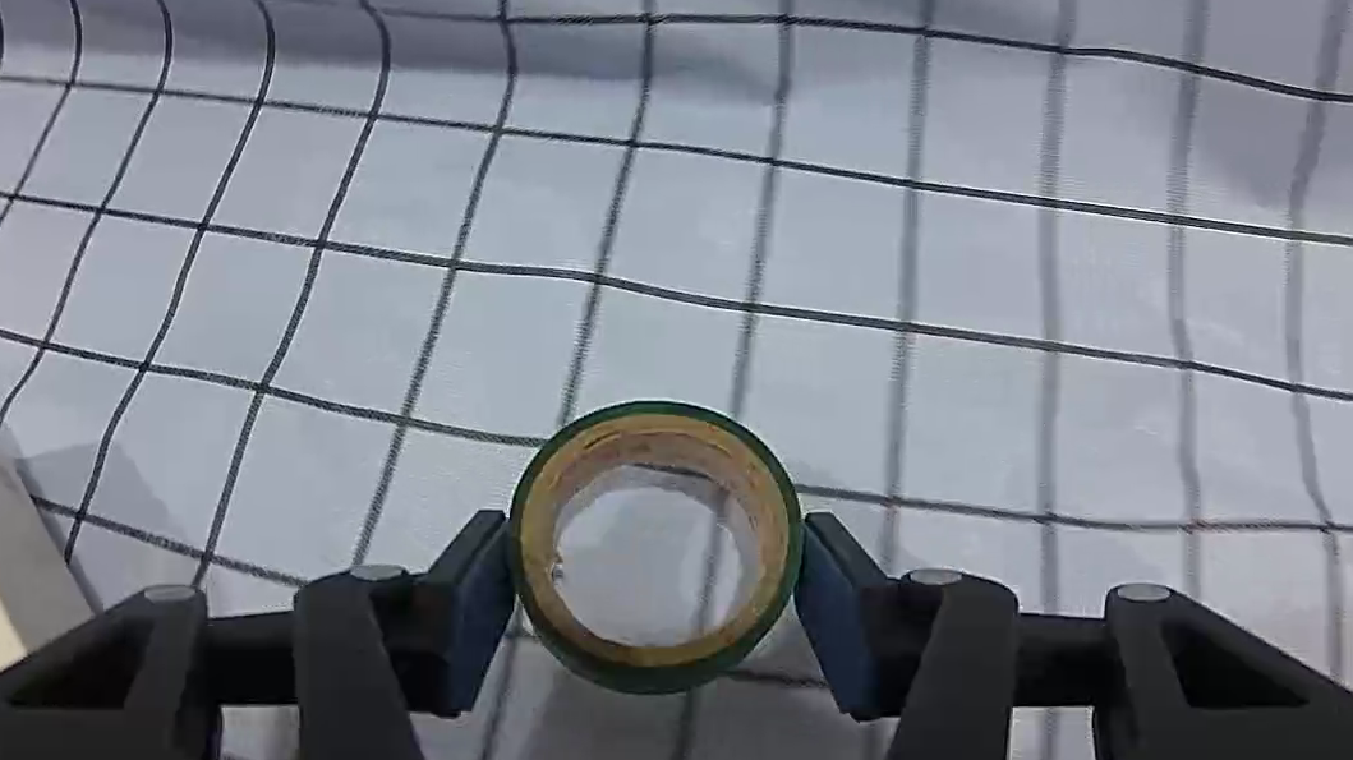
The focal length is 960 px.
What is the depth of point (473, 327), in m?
0.20
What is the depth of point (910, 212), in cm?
21.5
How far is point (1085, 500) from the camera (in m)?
0.18
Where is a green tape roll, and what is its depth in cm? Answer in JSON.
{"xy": [638, 432], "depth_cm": 13.4}
